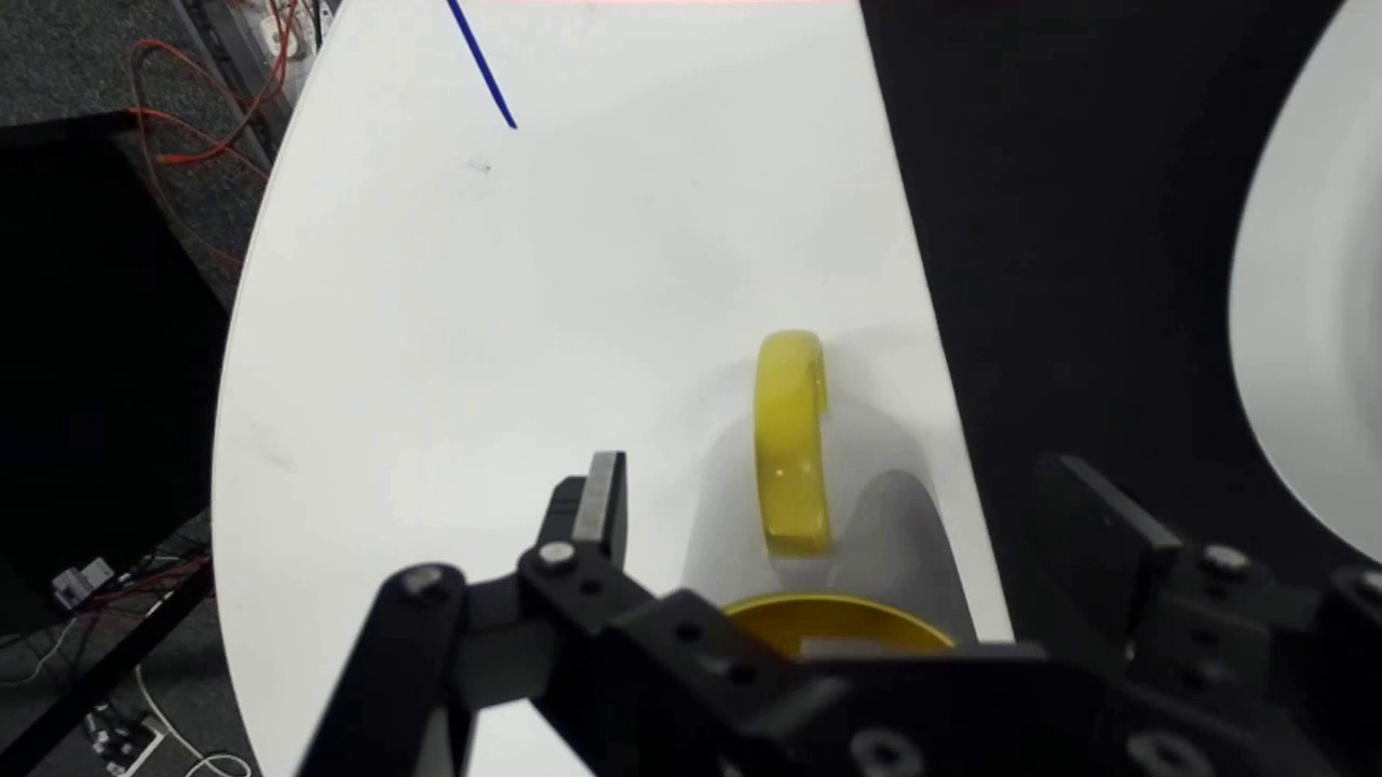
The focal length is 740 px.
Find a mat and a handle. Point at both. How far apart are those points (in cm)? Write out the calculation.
Mat: at (1080, 217), depth ≈ 20.8 cm
Handle: at (790, 442), depth ≈ 16.5 cm
Gap in the image plane ≈ 10.7 cm
Depth gap = 20.8 - 16.5 = 4.3 cm
Total distance = sqrt(gap in the image plane^2 + depth gap^2) = sqrt(10.7^2 + 4.3^2) = 11.5 cm
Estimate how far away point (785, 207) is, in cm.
22.0
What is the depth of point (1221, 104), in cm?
19.0
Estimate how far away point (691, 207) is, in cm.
22.5
